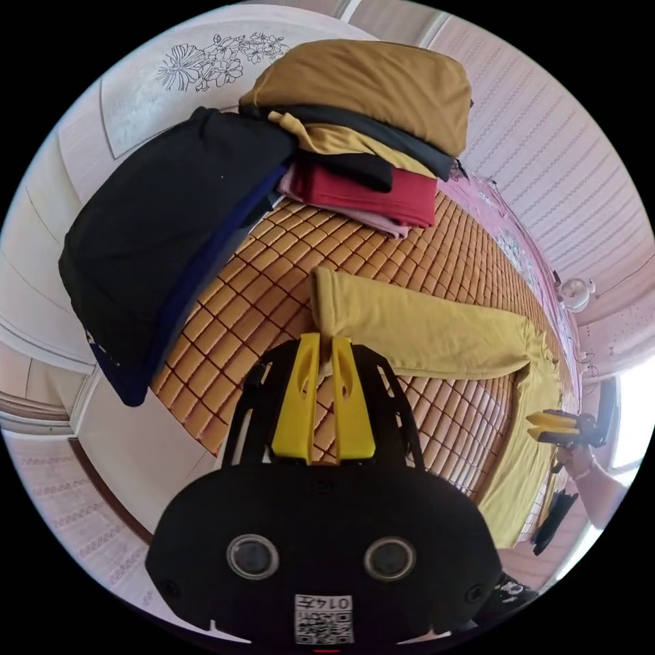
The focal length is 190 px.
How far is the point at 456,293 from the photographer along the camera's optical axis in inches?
13.09

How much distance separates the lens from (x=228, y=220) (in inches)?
6.78

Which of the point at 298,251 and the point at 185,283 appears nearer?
the point at 185,283

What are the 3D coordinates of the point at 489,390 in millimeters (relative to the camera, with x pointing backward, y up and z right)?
(-281, -108, 307)

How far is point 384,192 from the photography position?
0.23 metres

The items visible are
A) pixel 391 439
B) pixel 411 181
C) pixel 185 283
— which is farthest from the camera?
pixel 411 181

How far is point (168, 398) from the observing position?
6.94 inches

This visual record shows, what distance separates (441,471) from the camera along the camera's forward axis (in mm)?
217

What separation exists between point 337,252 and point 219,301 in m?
0.19

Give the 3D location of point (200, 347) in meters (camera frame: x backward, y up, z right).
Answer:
(-0.201, -0.016, -0.155)

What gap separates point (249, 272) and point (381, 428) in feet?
0.82

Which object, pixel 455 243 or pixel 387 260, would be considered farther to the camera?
pixel 455 243

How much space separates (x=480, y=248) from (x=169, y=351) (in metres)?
0.75

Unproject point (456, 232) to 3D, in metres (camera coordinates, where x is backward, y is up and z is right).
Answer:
(-0.421, 0.284, 0.358)

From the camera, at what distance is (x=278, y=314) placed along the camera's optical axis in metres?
0.24

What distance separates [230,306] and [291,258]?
0.11 metres

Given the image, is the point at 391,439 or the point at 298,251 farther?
the point at 298,251

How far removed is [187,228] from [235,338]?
0.13 meters

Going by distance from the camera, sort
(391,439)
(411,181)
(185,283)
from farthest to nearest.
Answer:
1. (411,181)
2. (185,283)
3. (391,439)

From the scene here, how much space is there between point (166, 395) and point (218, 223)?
20.9 cm

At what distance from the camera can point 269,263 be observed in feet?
0.83

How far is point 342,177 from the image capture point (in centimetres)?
22.1

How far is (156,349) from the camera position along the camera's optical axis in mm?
161
